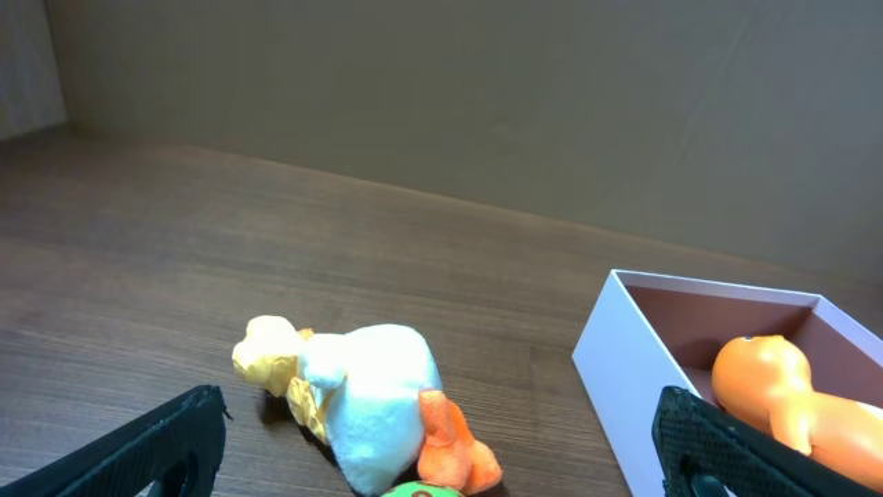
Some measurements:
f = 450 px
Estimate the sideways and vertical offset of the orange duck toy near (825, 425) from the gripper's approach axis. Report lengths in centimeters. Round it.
25 centimeters to the right, then 15 centimeters down
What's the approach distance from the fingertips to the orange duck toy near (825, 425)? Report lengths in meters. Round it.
roughly 0.14 meters
